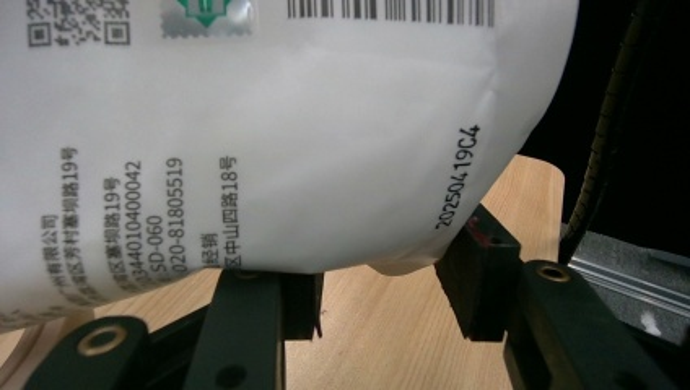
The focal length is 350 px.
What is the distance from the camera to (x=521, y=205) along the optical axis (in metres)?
0.285

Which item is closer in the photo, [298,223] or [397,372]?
[298,223]

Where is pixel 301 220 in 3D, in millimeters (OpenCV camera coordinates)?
(-7, 4, 60)

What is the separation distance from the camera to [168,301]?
20.2 cm

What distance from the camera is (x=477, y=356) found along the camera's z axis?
180 millimetres

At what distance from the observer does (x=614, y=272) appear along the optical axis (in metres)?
1.061

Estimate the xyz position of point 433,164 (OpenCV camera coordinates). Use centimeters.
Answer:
(1.5, -0.5, 6.1)

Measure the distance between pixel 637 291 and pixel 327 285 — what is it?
118.0 centimetres

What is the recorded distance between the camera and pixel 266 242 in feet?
0.204

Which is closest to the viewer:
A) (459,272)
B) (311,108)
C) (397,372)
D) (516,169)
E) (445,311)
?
(311,108)

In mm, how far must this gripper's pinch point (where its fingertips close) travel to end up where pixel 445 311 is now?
117

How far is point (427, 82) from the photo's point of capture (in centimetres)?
5.7

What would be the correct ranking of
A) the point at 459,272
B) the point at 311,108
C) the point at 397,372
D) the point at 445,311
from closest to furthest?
the point at 311,108 → the point at 459,272 → the point at 397,372 → the point at 445,311

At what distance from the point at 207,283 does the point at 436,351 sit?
0.450 ft

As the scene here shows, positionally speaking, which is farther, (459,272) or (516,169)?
(516,169)

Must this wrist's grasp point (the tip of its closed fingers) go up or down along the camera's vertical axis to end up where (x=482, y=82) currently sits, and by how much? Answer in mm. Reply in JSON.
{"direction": "up", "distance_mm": 26}

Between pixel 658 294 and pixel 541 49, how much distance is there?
1305 millimetres

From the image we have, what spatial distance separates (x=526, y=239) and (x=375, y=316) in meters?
0.131

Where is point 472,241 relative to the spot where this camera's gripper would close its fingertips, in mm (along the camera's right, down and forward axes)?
(17, 2, -40)

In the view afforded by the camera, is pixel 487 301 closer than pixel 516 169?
Yes

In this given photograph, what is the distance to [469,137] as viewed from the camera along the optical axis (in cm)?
6.0

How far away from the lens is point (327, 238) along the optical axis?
63 millimetres

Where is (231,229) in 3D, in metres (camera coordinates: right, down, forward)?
(-0.019, 0.006, 0.060)

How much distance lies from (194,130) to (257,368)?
0.117 ft

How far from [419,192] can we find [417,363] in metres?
0.144

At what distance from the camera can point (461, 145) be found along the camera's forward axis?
0.061m

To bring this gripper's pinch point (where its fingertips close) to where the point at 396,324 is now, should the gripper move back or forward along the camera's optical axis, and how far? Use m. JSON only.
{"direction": "forward", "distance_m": 0.081}
